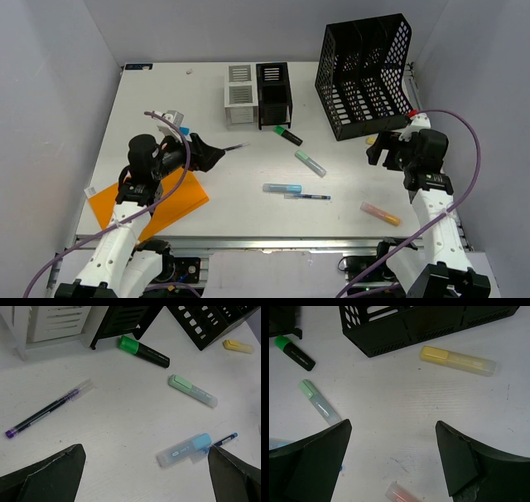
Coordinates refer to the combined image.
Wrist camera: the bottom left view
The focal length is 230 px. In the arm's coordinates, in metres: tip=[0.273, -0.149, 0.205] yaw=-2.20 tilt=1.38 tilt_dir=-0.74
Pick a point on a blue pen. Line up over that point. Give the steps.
Blue pen: pixel (226, 439)
Spot straight below the gripper: (76, 493)
Gap right in the picture ≈ 0.281 m
Gap up in the picture ≈ 0.133 m
Picture right, in the arm's axes = (cos(yaw), sin(yaw)) = (cos(-2.20), sin(-2.20)) = (-0.589, -0.808)
Picture up, in the arm's axes = (-sin(yaw), cos(yaw)) = (0.808, -0.589)
Move = gap right × picture right + gap up × picture up = 0.281 × (-0.589, -0.808) + 0.133 × (0.808, -0.589) = (-0.058, -0.305) m
Goal = tip + move = (0.273, -0.149) + (-0.058, -0.305) = (0.215, -0.454) m
Length of the move = √((-0.058)² + (-0.305)²) = 0.310 m
Already lined up (within 0.02 m)? 0.310 ≥ 0.02, so no
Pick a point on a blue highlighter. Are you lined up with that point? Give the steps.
Blue highlighter: pixel (184, 450)
Spot straight below the gripper: (76, 493)
Gap right in the picture ≈ 0.165 m
Gap up in the picture ≈ 0.084 m
Picture right, in the arm's axes = (cos(yaw), sin(yaw)) = (cos(-2.20), sin(-2.20)) = (-0.589, -0.808)
Picture up, in the arm's axes = (-sin(yaw), cos(yaw)) = (0.808, -0.589)
Move = gap right × picture right + gap up × picture up = 0.165 × (-0.589, -0.808) + 0.084 × (0.808, -0.589) = (-0.029, -0.183) m
Goal = tip + move = (0.273, -0.149) + (-0.029, -0.183) = (0.244, -0.332) m
Length of the move = √((-0.029)² + (-0.183)²) = 0.185 m
Lined up (within 0.02 m)? 0.185 ≥ 0.02, so no
